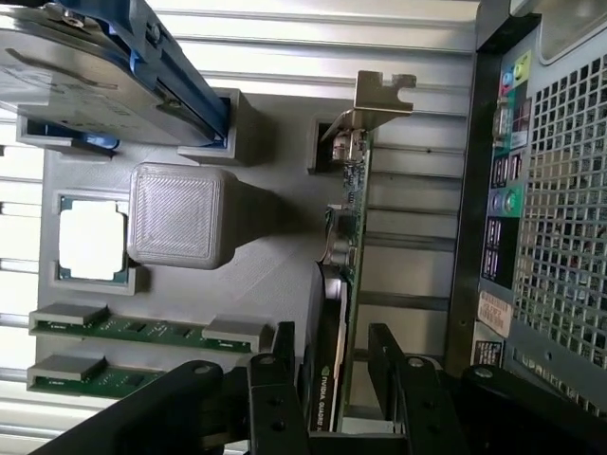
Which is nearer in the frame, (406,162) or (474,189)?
(474,189)

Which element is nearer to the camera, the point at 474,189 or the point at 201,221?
the point at 201,221

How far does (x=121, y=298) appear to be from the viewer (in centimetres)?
25.3

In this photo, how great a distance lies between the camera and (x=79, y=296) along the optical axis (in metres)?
0.253

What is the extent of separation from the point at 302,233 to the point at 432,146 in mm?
102

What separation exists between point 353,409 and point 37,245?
0.247 m

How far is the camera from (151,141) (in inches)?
9.22

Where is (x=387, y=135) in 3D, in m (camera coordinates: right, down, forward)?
(0.055, -0.063, 0.244)

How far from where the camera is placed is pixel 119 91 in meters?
0.139

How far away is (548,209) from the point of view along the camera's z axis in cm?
16.3

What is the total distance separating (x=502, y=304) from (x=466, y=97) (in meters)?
0.133

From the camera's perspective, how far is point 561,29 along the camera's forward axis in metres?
0.177

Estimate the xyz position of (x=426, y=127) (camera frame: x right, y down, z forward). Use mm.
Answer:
(80, -68, 242)

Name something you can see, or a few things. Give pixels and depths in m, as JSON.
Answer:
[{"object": "gpu", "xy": [347, 237], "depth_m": 0.172}, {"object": "square CPU chip", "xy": [92, 240], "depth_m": 0.236}, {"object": "grey holder", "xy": [276, 218], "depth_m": 0.243}]

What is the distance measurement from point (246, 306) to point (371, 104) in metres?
0.168

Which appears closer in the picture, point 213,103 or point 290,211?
point 213,103

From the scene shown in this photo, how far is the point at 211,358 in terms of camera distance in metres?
0.233

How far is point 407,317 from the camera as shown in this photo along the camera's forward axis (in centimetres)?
24.8
